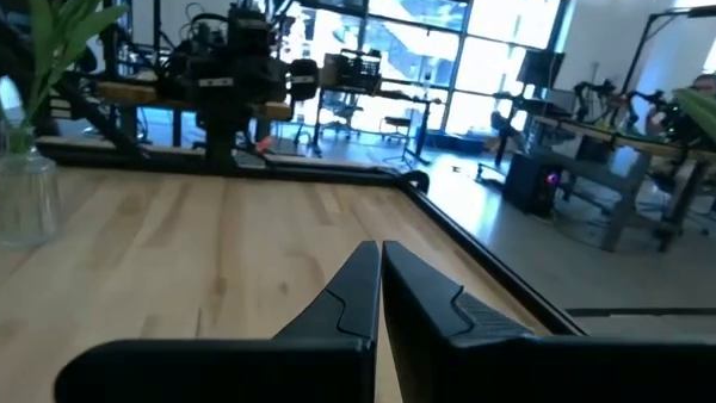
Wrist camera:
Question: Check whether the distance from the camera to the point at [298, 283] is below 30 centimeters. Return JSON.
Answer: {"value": false}

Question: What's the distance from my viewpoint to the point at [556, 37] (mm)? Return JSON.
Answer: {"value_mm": 4694}

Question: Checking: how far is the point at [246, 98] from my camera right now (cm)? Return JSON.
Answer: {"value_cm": 54.4}

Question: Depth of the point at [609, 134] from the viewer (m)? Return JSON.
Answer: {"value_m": 2.865}

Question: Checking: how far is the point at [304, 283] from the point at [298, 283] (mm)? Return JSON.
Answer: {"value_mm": 7}

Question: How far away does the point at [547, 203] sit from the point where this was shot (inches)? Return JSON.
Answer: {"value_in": 134.1}

